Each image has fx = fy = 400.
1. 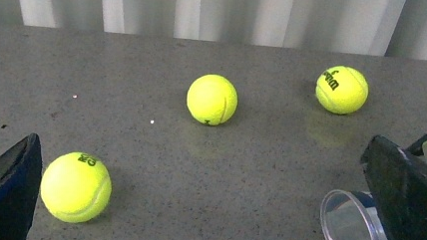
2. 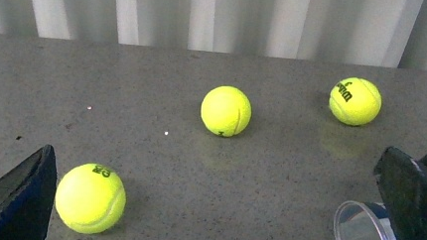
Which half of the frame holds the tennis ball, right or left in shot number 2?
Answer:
left
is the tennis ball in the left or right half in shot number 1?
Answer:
left
